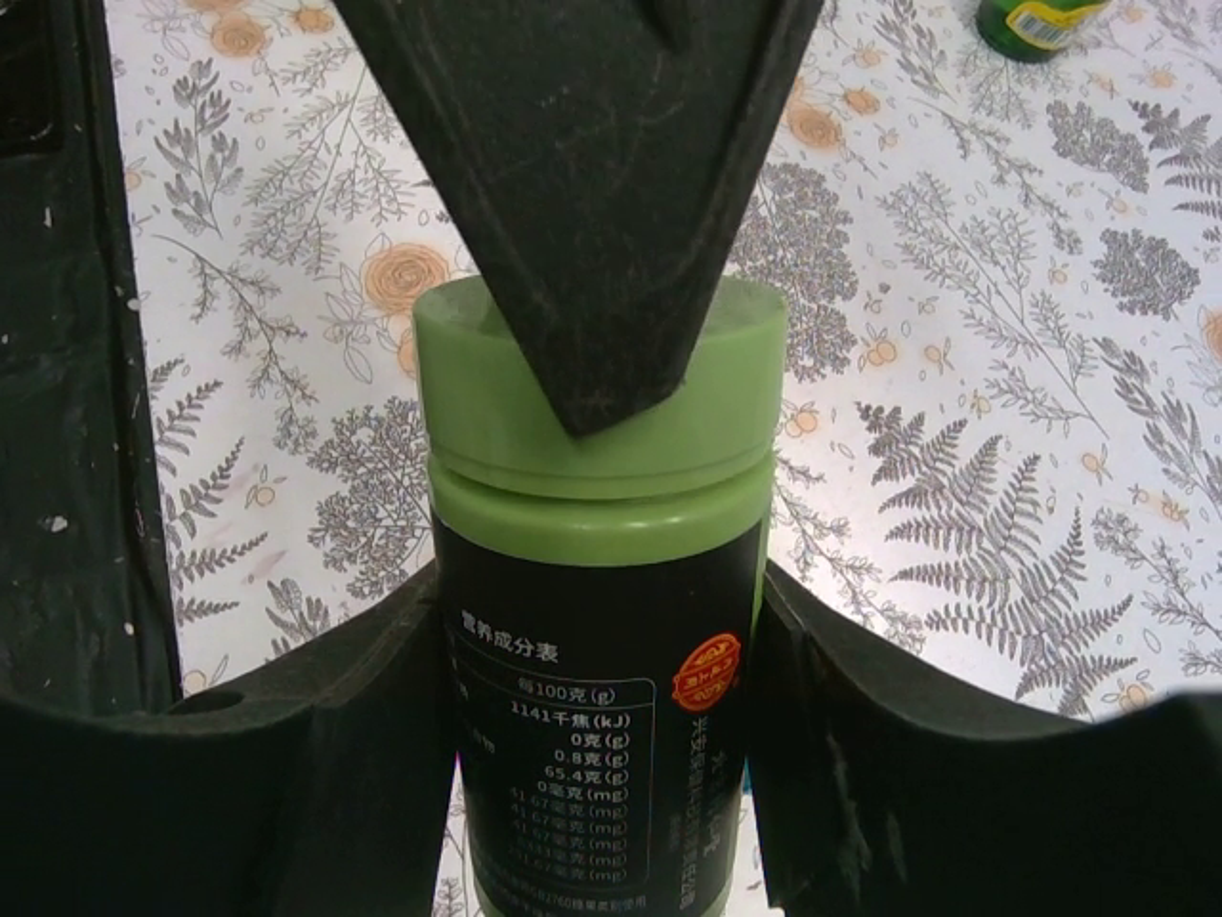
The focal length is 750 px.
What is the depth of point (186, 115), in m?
0.361
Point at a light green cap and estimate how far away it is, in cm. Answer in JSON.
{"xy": [499, 434], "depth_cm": 8.5}
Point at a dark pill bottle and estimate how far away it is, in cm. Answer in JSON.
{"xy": [600, 558], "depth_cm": 8.8}
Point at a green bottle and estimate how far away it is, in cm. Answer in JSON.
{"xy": [1024, 29], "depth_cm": 43.0}
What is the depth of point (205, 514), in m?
0.290
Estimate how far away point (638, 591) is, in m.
0.091
